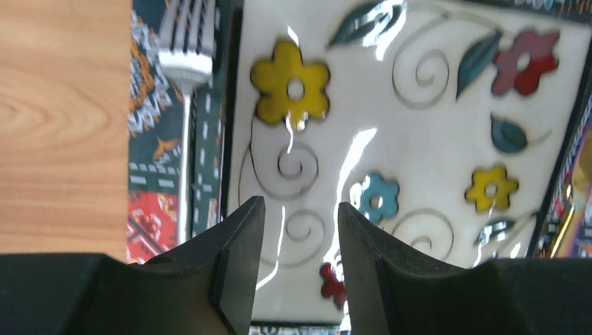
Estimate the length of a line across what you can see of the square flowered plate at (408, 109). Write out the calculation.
Real size: about 20.8 cm
Opposite edges: (230, 158), (556, 167)
Apparent size = sqrt((556 - 230)^2 + (167 - 158)^2) = 326 px
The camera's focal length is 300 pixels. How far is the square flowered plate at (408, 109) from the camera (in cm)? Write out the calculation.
Distance from the camera = focal length * real size / apparent size = 300 * 20.8 / 326 = 19.1 cm
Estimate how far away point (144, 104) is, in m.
0.17
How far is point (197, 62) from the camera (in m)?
0.16
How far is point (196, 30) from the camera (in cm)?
15.5
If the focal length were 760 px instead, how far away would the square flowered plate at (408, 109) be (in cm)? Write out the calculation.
Distance from the camera = focal length * real size / apparent size = 760 * 20.8 / 326 = 48.5 cm
